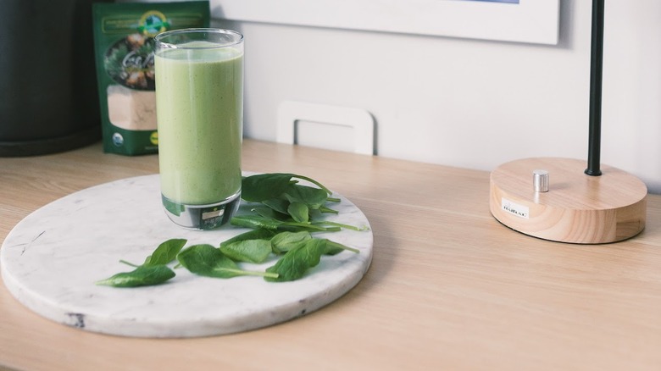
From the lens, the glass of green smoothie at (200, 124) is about 97.1 cm away.
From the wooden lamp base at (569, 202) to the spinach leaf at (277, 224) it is 22.7 cm.
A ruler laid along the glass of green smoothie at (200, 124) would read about 15.0 cm.
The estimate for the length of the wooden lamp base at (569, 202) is 12.2 cm.
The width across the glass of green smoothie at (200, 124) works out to 6.2 cm.
